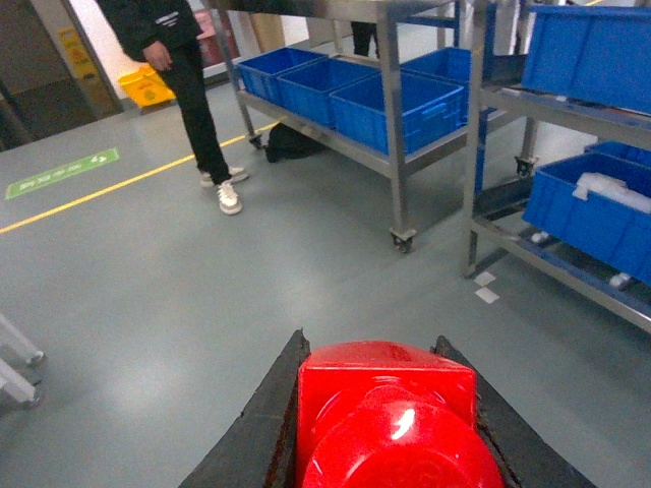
Say whether the surface at (411,124) sits closer to the lens than the surface at (602,214) does. True or false?
false
Estimate the camera's range to the surface at (520,419).
0.07 m
Depth reading at the surface at (403,166)?
1.42 m
Range to the surface at (281,114)?
2.06 m
I'd like the distance from the camera to the surface at (177,43).
1.79 m
How far does the camera sit from the surface at (198,139)?
2.03 m
